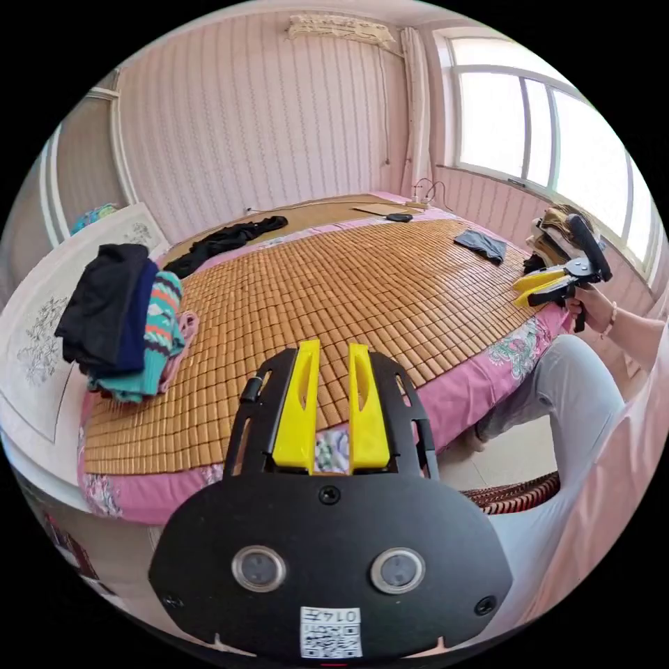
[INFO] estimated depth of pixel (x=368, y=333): 413 mm
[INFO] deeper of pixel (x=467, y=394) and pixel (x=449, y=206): pixel (x=449, y=206)
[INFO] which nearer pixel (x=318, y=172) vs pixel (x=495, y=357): pixel (x=495, y=357)
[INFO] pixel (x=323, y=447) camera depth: 270 mm
